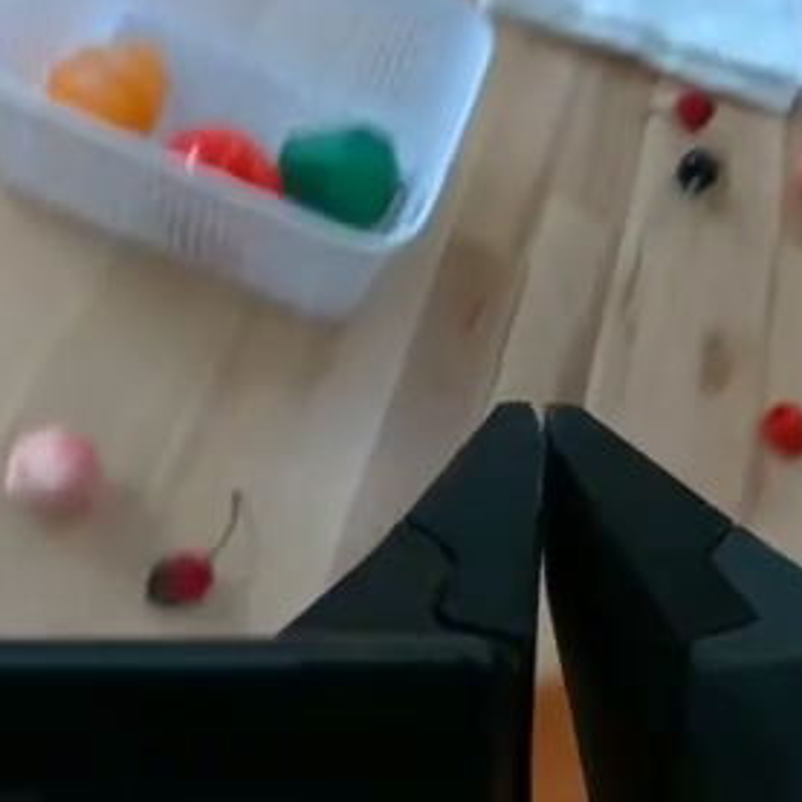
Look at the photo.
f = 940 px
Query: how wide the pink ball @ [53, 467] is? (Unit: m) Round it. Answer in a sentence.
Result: The estimated width of the pink ball @ [53, 467] is 0.03 metres.
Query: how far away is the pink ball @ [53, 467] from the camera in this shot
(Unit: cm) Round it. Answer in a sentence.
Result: Along the camera's viewing axis, the pink ball @ [53, 467] is 33 centimetres out.
